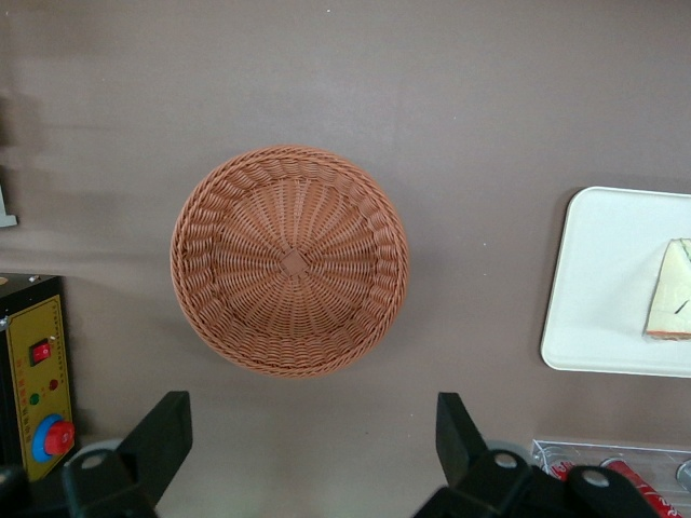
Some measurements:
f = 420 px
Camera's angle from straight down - 12°
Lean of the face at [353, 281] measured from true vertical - 85°
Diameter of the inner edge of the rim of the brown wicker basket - 10.7 inches
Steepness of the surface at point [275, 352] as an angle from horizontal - 55°
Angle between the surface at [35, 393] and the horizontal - 89°
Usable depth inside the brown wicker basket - 1.9 inches
